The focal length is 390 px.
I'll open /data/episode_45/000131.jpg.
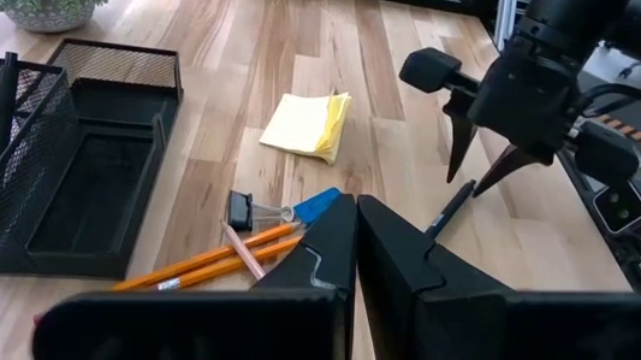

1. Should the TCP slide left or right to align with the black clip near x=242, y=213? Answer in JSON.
{"answer": "left"}
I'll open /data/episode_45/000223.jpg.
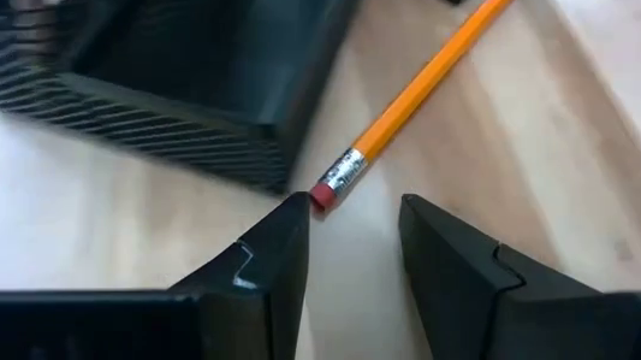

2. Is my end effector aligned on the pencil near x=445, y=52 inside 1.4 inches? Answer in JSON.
{"answer": false}
